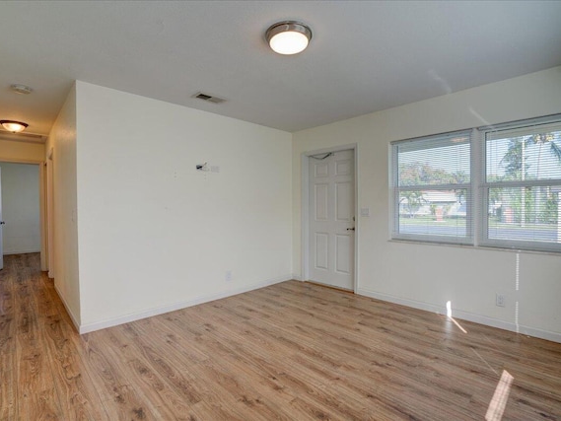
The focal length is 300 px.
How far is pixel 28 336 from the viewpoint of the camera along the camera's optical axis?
2.95 m

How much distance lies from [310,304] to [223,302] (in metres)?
1.18

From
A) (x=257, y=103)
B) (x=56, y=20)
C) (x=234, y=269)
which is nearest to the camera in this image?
(x=56, y=20)

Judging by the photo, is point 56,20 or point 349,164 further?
point 349,164

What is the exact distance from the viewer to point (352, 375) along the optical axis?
2.29 m

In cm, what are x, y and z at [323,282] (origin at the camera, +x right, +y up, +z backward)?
(73, -121, -498)

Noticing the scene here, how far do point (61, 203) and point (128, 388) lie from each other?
9.58ft

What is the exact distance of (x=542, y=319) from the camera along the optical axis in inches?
115

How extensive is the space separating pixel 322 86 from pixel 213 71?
3.83 feet

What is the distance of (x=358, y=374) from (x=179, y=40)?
295 cm

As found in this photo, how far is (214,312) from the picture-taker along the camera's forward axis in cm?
366

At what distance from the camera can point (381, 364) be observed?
2455 mm

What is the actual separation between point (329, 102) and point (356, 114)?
72cm

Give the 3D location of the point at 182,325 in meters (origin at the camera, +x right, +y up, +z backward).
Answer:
(-1.07, -1.26, -3.22)

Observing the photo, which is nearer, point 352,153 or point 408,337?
point 408,337

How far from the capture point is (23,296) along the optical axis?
4323 millimetres

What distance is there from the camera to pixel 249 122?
4.63 m

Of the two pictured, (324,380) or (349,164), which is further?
(349,164)

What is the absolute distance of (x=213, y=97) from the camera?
352cm

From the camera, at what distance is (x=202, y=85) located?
3.17 metres

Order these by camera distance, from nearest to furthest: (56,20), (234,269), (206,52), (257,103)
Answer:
(56,20)
(206,52)
(257,103)
(234,269)

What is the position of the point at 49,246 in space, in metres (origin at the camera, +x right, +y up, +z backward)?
(-4.24, -0.67, -5.36)

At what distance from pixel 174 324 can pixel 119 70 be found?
8.73 feet
